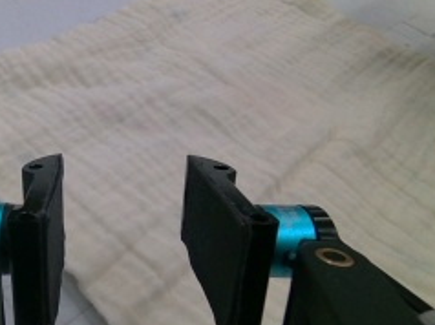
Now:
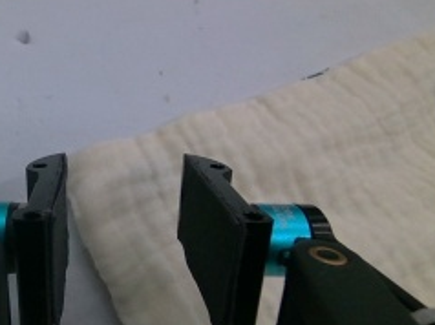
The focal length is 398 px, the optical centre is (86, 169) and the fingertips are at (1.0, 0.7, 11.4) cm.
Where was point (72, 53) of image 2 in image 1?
out of view
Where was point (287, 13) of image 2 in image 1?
out of view
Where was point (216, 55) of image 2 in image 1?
[27, 22]
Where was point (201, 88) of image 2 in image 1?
[16, 40]
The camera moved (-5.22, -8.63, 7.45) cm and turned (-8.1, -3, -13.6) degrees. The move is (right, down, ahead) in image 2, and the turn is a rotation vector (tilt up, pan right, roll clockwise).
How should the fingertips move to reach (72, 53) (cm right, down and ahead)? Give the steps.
Same point in image 1: out of view, so can't triangulate
Depth by eye ~ 15.3 cm
Right of the camera = (x - centre x) * depth / focal length = (72 - 86) * 15.3 / 398 = -0.5 cm
Down from the camera = (y - centre y) * depth / focal length = (53 - 169) * 15.3 / 398 = -4.5 cm
Offset = (right, down, depth) - fingertips = (-0.5, -4.5, 15.3) - (1.0, 0.7, 11.4) = (-1.5, -5.2, 3.9) cm
Between the fingers? no
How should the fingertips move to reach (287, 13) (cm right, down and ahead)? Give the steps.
Same point in image 1: out of view, so can't triangulate
Depth by eye ~ 19.1 cm
Right of the camera ~ 9.8 cm
Down from the camera ~ -7.6 cm
Offset = (right, down, depth) - fingertips = (9.8, -7.6, 19.1) - (1.0, 0.7, 11.4) = (8.8, -8.3, 7.7) cm
Between the fingers? no
